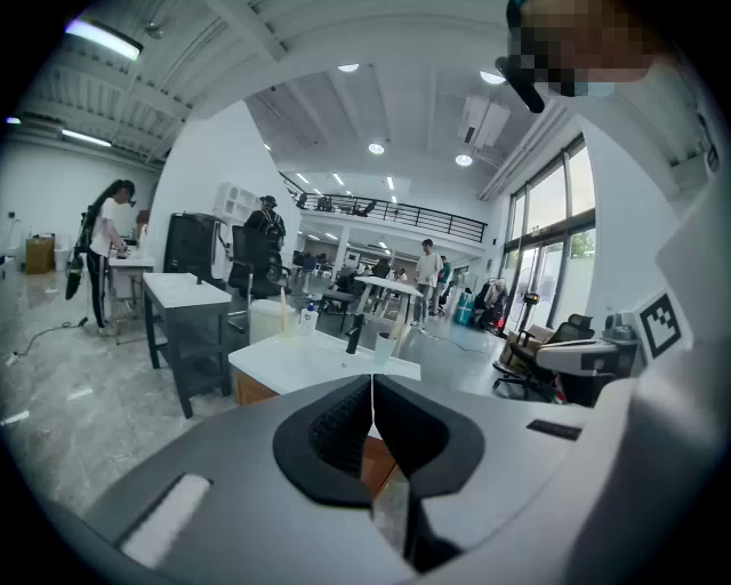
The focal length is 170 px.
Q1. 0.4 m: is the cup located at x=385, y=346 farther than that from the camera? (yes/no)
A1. yes

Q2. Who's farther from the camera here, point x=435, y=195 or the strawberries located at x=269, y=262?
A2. can't see any strawberries

